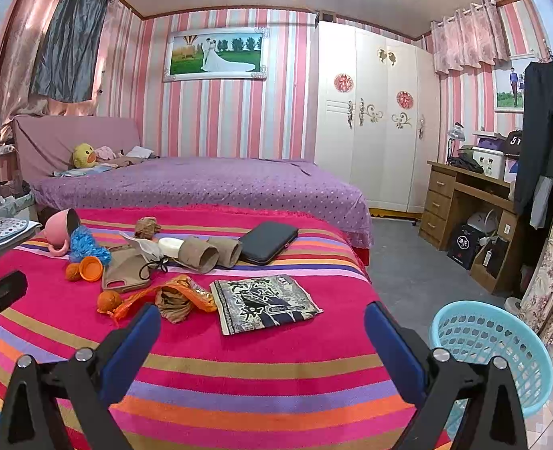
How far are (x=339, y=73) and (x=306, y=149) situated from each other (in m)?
1.052

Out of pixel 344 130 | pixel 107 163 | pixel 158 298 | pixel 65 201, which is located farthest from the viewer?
pixel 344 130

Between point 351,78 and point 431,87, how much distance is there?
1.080 meters

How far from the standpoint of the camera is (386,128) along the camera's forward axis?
2.337 m

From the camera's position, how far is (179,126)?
9.105 feet

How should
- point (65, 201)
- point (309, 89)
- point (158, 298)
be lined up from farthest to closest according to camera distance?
point (309, 89) → point (65, 201) → point (158, 298)

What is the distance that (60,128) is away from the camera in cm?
131.9

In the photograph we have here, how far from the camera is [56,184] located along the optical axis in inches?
42.55

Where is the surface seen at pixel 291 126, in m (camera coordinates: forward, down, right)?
(2.873, -1.211, 0.193)

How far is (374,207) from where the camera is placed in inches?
102.75

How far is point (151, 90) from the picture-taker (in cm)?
256.7

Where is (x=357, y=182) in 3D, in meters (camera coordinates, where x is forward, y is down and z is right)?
(2.517, -0.449, 0.870)

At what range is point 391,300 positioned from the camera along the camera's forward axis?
3.775 feet

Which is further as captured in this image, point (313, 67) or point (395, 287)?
point (313, 67)

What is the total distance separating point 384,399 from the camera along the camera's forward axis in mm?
167

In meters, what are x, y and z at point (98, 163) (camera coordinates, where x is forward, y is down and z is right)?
(1.738, -0.566, -1.576)

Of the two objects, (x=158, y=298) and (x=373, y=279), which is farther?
(x=373, y=279)

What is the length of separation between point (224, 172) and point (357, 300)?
1337mm

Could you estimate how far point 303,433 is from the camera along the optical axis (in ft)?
0.461

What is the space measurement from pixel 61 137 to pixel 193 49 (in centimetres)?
199.5

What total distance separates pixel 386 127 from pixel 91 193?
2.689 m

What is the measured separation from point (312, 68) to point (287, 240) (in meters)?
2.799

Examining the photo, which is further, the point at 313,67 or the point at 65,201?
the point at 313,67
